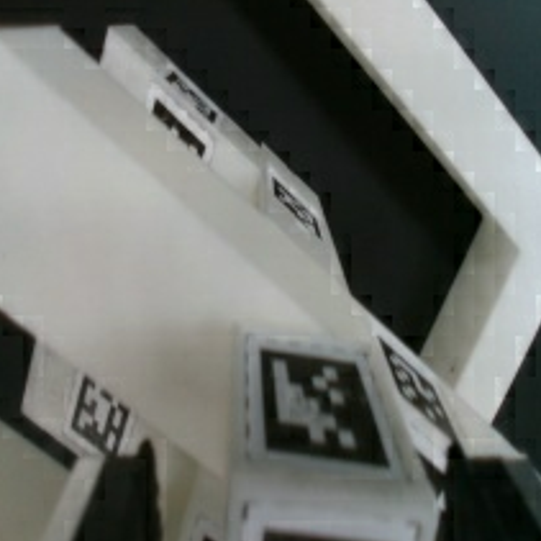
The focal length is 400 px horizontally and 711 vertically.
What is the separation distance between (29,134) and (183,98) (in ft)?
0.23

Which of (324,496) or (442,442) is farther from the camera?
(442,442)

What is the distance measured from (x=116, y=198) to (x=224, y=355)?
0.105ft

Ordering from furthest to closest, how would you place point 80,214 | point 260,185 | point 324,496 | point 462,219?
point 462,219 > point 260,185 > point 80,214 > point 324,496

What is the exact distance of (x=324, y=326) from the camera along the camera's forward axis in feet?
0.32

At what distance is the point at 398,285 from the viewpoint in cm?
19.0

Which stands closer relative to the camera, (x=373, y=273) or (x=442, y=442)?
(x=442, y=442)

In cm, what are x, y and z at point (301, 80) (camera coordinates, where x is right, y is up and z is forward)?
(1.3, 4.5, 17.2)

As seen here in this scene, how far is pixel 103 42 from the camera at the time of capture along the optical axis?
0.17m

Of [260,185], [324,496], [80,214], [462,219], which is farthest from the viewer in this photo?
[462,219]

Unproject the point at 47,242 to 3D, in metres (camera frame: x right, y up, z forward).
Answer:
(-0.051, 0.004, 0.093)

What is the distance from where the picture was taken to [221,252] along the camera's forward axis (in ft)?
0.31

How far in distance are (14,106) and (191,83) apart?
87 mm

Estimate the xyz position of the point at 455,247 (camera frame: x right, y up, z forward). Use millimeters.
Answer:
(85, 6, 187)

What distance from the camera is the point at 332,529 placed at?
6.7 cm

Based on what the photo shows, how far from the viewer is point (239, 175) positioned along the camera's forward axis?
15.1 cm

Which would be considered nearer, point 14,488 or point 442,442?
point 442,442

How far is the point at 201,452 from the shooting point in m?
0.10

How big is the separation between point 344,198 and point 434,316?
0.06 metres

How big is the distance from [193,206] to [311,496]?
4.7 cm

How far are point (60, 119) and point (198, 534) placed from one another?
63mm

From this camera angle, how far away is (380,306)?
0.630 feet

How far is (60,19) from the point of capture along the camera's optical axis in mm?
167
